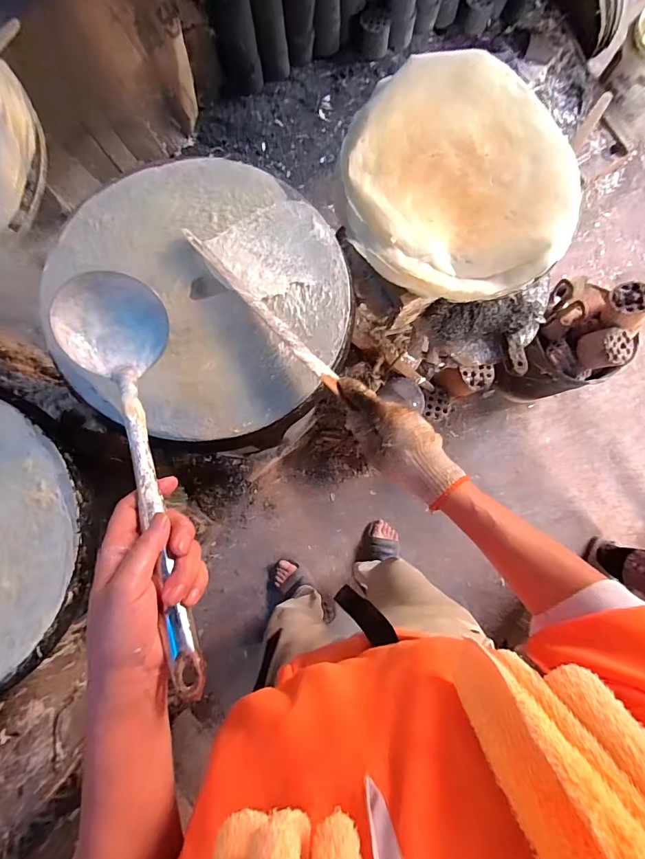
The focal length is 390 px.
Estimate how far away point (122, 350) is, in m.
0.288
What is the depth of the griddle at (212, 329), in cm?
49.1
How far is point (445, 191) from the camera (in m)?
0.569
